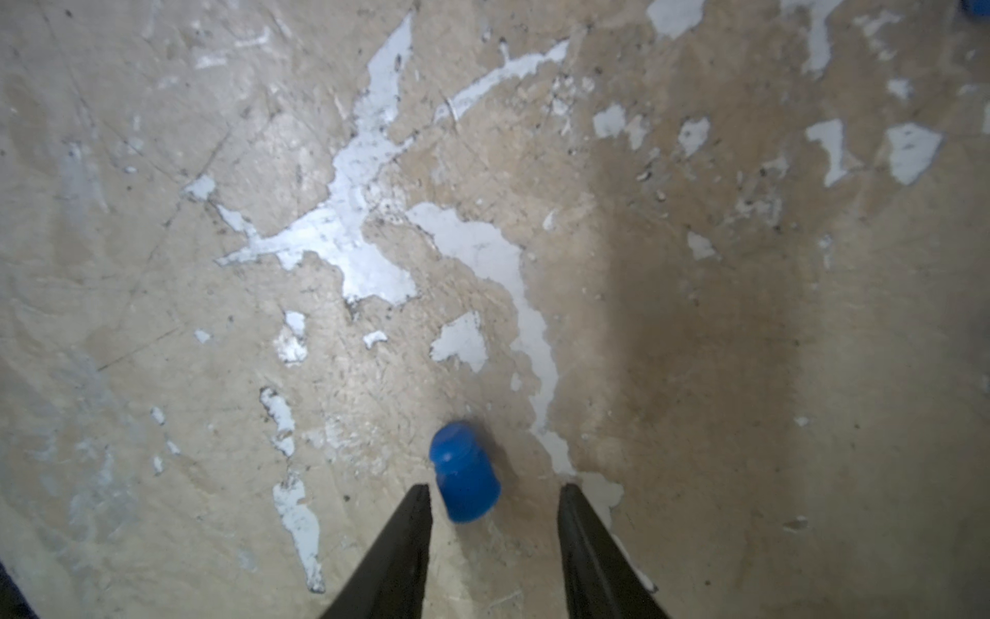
Fingertips to the blue stopper located at 469,484, what's the distance (cm)? Round it. Answer in JSON.
Answer: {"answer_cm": 1}
